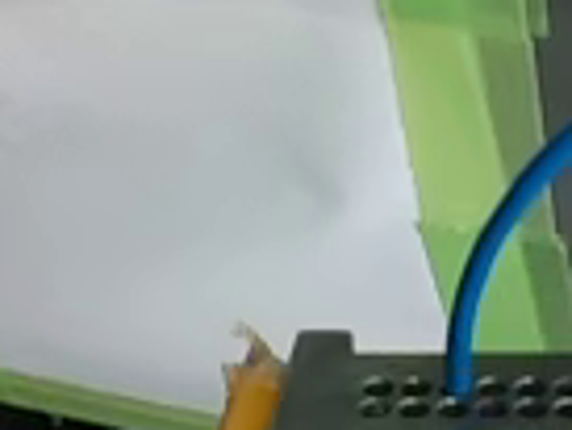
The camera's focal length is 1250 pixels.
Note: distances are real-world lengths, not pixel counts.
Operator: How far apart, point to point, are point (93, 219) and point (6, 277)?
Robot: The distance is about 3.0 inches.
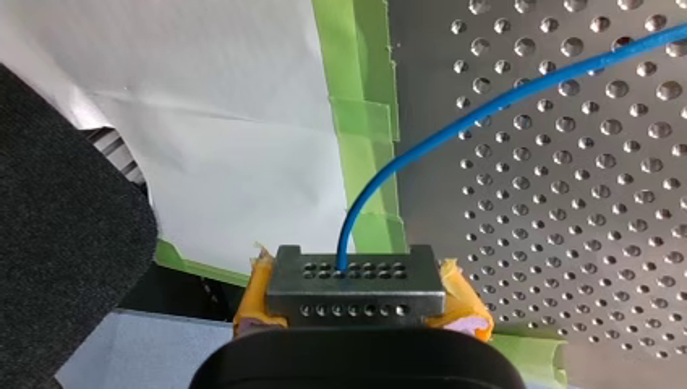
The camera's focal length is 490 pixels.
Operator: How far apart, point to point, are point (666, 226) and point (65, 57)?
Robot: The distance is about 18.1 inches.
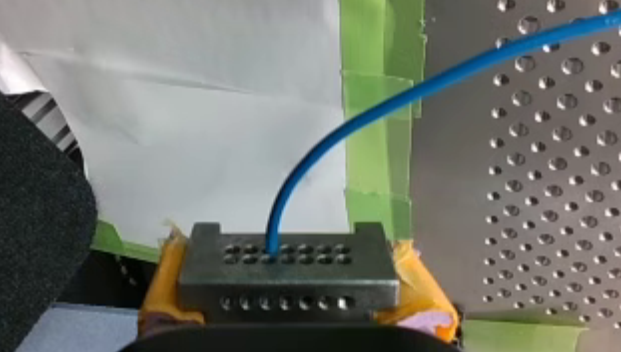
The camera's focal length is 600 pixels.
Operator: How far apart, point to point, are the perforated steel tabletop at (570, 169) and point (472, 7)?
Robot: The distance is about 4.1 inches.
